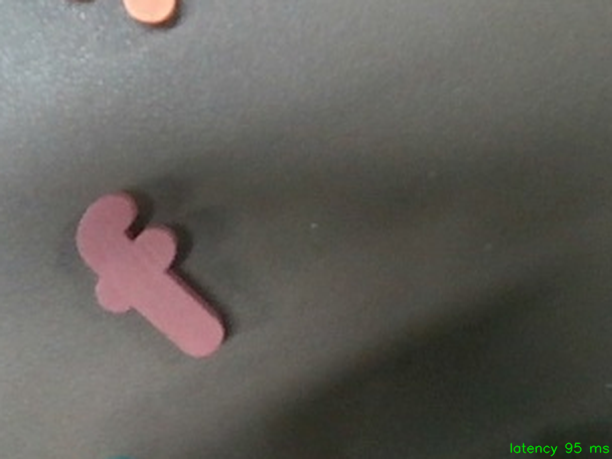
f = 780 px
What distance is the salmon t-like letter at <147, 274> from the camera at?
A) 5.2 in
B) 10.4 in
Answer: A)
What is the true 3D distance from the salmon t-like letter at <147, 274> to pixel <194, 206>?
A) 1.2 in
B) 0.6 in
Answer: B)
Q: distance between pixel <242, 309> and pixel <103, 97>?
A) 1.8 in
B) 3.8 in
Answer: A)
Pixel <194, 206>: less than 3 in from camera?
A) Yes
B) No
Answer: B)
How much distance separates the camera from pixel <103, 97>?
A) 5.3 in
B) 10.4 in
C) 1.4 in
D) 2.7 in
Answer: A)
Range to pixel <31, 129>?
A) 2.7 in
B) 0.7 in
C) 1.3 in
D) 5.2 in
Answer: D)
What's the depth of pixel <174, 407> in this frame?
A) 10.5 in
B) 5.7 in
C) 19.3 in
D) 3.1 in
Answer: B)
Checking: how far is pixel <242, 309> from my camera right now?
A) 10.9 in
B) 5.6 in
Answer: B)
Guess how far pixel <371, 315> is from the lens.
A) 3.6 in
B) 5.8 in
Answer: B)
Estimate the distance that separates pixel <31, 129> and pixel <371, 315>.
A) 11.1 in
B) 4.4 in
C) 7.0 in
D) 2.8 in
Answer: D)
